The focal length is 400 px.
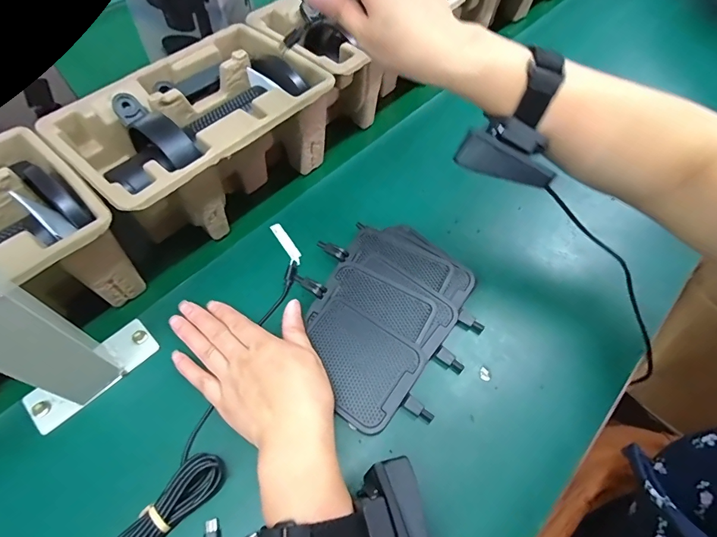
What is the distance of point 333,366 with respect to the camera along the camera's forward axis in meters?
0.334

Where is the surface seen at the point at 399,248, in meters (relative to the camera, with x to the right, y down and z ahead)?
(0.039, -0.019, 0.381)

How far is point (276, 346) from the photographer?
1.013 ft

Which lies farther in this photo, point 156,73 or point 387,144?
point 387,144

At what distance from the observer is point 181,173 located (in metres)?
0.322

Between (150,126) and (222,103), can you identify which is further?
(222,103)

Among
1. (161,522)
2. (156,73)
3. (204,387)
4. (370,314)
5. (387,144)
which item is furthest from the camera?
(387,144)

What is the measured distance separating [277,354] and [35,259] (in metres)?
0.174

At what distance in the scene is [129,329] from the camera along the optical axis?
13.64 inches

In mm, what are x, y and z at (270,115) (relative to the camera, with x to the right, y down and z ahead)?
(-78, -136, 357)

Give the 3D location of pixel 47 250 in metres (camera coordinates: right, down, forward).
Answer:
(-0.213, -0.012, 0.276)

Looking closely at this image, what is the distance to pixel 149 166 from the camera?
1.042ft

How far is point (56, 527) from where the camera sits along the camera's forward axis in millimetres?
299

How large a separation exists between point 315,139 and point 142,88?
0.169 metres

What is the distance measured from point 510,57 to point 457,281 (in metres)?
0.179

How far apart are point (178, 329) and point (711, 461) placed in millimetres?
369

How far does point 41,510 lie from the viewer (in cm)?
30.3

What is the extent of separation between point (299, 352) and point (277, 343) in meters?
0.020

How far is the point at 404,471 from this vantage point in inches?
10.30

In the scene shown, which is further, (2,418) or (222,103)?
(222,103)

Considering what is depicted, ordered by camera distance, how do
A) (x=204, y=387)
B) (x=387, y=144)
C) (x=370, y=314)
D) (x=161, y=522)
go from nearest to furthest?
(x=161, y=522) → (x=204, y=387) → (x=370, y=314) → (x=387, y=144)

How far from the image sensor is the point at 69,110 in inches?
13.77

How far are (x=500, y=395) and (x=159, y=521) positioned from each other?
0.264 metres
